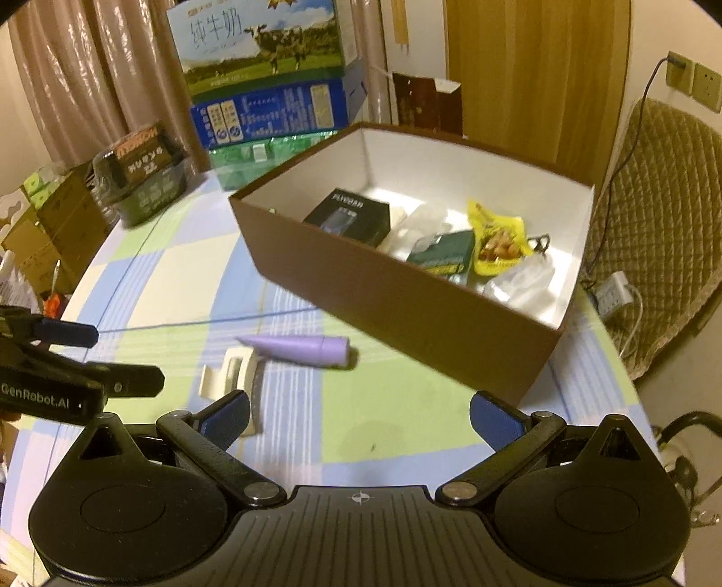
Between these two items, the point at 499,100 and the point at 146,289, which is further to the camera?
the point at 499,100

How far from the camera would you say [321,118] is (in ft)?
1.520

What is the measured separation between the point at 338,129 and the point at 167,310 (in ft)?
1.213

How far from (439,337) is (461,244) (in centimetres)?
14.7

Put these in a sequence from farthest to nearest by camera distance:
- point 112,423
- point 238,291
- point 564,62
point 564,62 > point 238,291 > point 112,423

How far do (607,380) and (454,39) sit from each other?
64.4cm

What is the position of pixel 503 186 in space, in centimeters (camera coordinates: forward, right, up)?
(38.0, 18.2, 15.9)

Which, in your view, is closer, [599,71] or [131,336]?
[131,336]

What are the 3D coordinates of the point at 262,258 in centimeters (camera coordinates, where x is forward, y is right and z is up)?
(37.7, -11.2, 6.3)

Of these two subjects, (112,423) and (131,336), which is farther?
(131,336)

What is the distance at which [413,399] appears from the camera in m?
0.294

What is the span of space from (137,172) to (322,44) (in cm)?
40.6

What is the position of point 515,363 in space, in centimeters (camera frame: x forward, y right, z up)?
(22.5, 11.3, -3.6)

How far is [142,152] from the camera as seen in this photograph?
0.488 metres

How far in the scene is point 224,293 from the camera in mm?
411

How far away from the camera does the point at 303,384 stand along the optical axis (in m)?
0.315

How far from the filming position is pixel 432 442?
265 mm

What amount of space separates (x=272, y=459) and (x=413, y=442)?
0.398 feet

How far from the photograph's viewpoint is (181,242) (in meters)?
0.503

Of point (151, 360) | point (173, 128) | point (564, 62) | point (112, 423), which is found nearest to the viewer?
point (112, 423)

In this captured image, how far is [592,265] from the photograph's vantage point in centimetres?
76.7

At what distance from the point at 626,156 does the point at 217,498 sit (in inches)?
35.71

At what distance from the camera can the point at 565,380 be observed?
0.281 m
